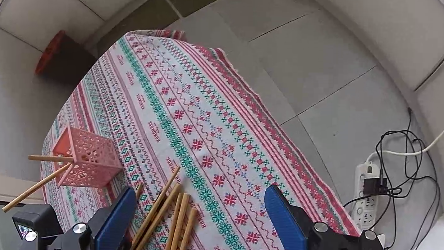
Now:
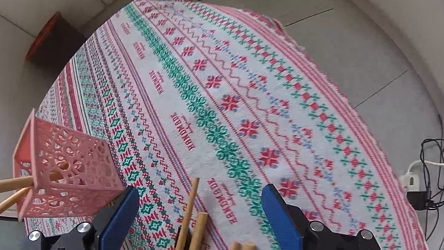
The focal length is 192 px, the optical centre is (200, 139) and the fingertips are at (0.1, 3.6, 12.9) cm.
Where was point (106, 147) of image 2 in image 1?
[111, 143]
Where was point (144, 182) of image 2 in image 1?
[134, 162]
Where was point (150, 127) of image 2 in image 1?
[137, 129]
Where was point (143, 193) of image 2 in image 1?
[133, 168]
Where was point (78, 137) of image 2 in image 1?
[95, 137]
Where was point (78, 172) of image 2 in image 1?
[96, 156]
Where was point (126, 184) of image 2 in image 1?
[123, 165]
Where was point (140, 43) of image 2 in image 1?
[130, 73]
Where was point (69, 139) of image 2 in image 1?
[89, 138]
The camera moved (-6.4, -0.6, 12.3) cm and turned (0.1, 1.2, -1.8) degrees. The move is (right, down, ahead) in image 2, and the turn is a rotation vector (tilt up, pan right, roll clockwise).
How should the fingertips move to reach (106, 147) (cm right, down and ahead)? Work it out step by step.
Same point in image 1: (111, 143)
Lens distortion: small
With the camera's turn undone = (111, 143) rotated by (-0.1, -1.2, 1.8) degrees = (106, 140)
Disparity in y = 140 - 147 = -7 px, too small to triangulate
Depth ≈ 20.1 cm
Right of the camera ≈ -10.8 cm
Down from the camera ≈ 0.9 cm
From the fingertips = (right, down, depth) - fingertips = (-10.8, 0.9, 20.1) - (0.1, 3.6, 12.9) = (-10.9, -2.7, 7.2) cm
Between the fingers? no
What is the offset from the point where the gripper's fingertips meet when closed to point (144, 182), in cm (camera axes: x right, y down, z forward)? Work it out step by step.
Same point in image 1: (134, 162)
Lens distortion: small
With the camera's turn undone = (134, 162) rotated by (-0.1, -1.2, 1.8) degrees = (129, 160)
Disparity in y = 160 - 182 = -22 px
Pixels from centre = 160 - 139 = 21 px
Depth = (focal length × move down - pixels from centre × move ahead) / disparity = (192 × (-0.6) - 21 × 12.3) / (-22) = (-115.2 - 258.3) / (-22) = -373.5 / (-22) = 17.0 cm
Right of the camera ≈ -5.3 cm
Down from the camera ≈ 4.0 cm
From the fingertips = (right, down, depth) - fingertips = (-5.3, 4.0, 17.0) - (0.1, 3.6, 12.9) = (-5.4, 0.4, 4.1) cm
Between the fingers? no
